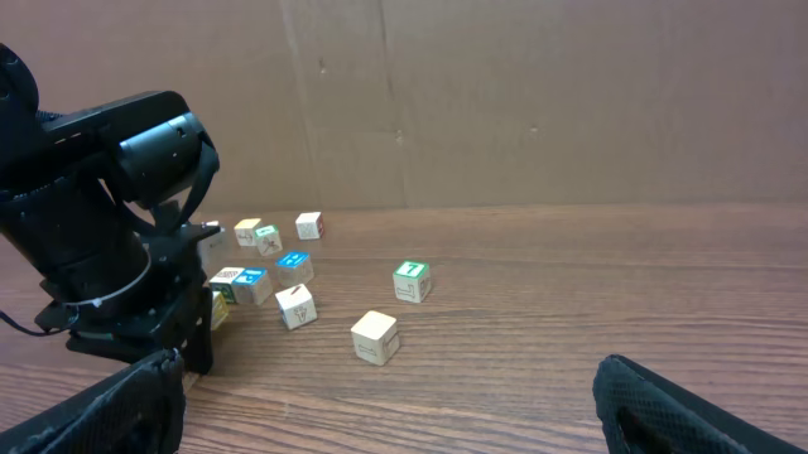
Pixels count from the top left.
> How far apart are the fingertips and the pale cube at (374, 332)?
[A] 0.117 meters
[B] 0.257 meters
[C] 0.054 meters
B
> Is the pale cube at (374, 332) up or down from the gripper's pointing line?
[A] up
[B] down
B
